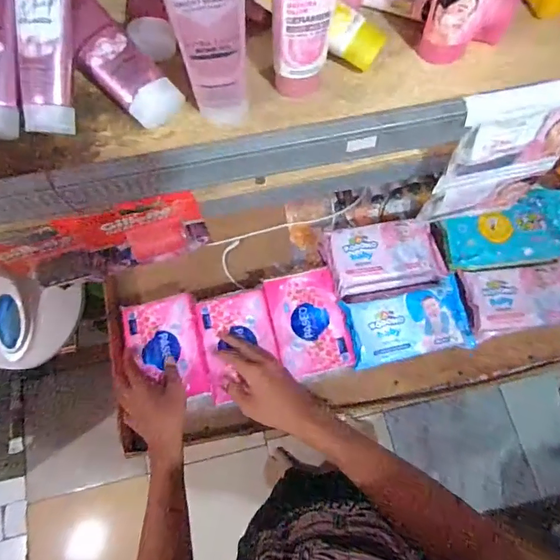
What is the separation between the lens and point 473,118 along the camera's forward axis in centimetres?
30.5

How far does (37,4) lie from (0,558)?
163.7 centimetres

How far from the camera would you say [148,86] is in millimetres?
364

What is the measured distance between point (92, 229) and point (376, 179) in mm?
255

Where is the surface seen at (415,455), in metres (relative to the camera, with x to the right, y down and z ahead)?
(0.430, 0.556, 1.400)

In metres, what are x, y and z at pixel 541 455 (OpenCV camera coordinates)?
(0.828, 0.554, 1.402)

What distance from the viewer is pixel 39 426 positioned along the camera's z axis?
1465 millimetres

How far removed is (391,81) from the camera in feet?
1.33

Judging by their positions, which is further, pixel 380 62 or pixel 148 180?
pixel 380 62

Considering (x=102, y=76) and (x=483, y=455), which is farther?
(x=483, y=455)

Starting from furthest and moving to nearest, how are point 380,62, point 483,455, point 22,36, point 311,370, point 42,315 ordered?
point 483,455 → point 42,315 → point 311,370 → point 380,62 → point 22,36

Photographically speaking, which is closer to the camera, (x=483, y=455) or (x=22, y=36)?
(x=22, y=36)

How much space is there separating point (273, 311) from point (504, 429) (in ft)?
3.51

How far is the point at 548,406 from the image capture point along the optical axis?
4.674 ft

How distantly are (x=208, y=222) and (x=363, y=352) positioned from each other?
0.39m

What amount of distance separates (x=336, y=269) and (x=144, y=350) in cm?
31.6

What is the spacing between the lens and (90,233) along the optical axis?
0.35m

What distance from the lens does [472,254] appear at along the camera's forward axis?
2.153ft

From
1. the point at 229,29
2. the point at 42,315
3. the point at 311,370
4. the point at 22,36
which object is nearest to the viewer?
the point at 229,29

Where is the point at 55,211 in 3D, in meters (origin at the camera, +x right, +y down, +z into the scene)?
(-0.163, -0.050, 0.314)

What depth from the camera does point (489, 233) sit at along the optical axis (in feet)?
2.14

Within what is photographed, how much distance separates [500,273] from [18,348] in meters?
0.91

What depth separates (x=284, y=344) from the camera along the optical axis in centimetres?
65.8
